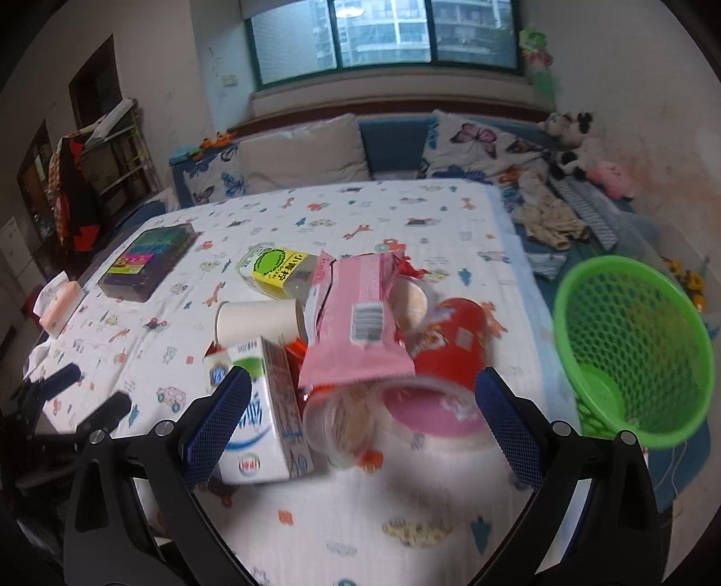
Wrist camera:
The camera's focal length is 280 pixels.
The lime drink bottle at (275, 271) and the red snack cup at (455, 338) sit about 21 centimeters from each other.
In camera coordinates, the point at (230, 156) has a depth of 118 centimeters.
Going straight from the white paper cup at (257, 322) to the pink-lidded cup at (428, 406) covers 17 centimeters.
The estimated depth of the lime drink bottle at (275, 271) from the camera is 30 centimeters.
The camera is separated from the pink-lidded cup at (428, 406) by 22 centimeters.
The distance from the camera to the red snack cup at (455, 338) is 19 centimeters.
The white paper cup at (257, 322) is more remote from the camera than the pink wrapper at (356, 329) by 6 centimeters.
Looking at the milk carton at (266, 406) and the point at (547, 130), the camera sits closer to the milk carton at (266, 406).
